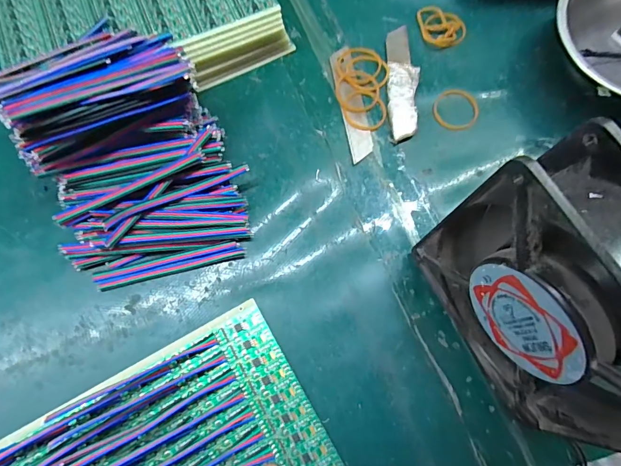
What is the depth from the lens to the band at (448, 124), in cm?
27.1
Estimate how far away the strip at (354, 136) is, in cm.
27.3
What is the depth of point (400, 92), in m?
0.272
